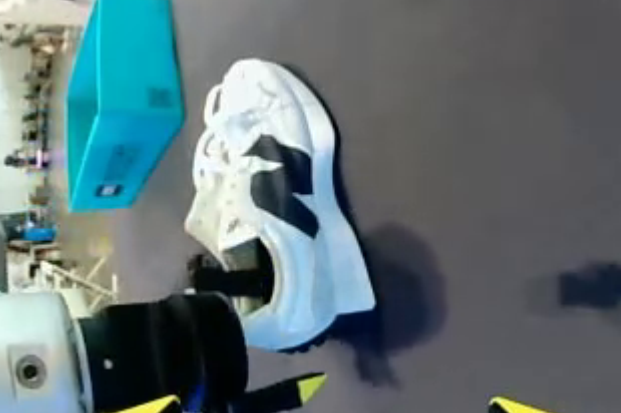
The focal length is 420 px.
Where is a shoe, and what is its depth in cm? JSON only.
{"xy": [265, 201], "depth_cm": 32.7}
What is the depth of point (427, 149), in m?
0.31
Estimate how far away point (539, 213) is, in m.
0.25
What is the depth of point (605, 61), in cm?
20.0
